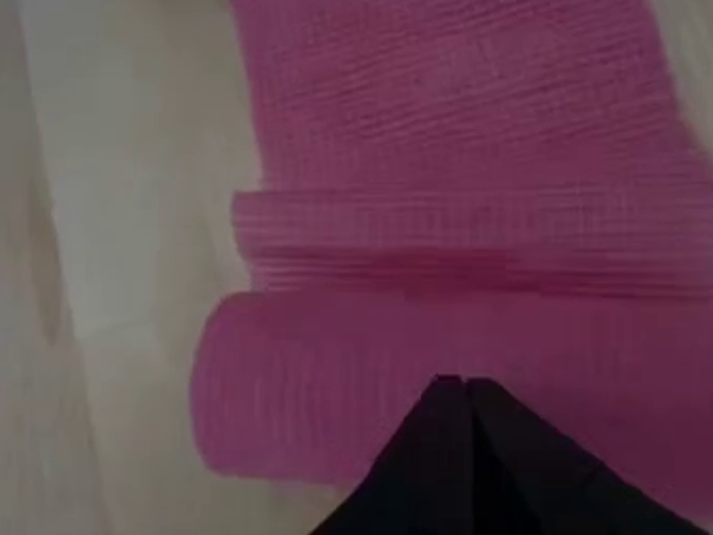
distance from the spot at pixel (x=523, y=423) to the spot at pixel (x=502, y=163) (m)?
0.091 metres.
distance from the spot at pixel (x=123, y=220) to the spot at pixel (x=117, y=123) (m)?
0.028 metres.
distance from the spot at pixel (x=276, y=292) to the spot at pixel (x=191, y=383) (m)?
0.030 metres.
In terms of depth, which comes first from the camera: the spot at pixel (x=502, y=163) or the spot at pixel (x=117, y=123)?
The spot at pixel (x=502, y=163).
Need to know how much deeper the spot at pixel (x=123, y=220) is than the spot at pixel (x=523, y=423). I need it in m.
0.101 metres.
